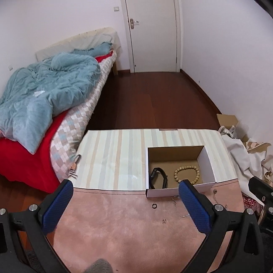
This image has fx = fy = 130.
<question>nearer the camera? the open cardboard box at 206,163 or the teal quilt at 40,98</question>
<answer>the open cardboard box</answer>
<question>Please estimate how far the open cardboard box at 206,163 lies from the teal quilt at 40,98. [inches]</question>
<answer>25.7 inches</answer>
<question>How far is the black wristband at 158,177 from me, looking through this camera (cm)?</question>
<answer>35.9 centimetres</answer>
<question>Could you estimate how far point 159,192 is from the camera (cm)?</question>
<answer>28.2 centimetres</answer>
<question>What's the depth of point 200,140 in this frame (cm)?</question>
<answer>45.1 centimetres</answer>
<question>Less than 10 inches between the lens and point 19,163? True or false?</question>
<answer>false</answer>
